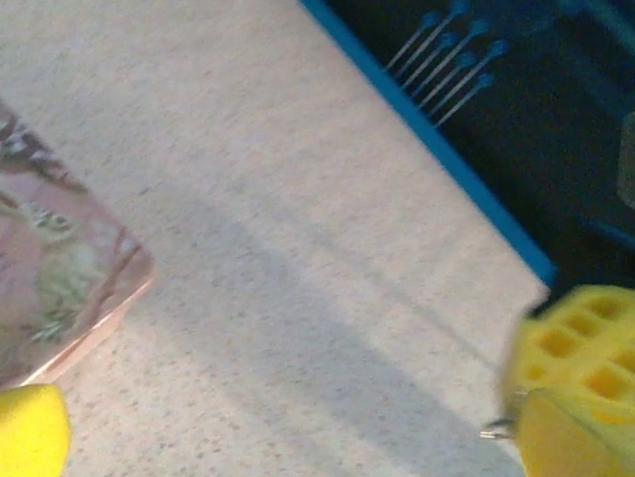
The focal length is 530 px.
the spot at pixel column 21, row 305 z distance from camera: 25.0 cm
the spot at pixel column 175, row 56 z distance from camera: 53.4 cm
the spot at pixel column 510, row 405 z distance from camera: 17.1 cm
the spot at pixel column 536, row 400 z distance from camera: 9.1 cm
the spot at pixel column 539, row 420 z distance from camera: 9.0 cm
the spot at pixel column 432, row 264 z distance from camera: 58.3 cm
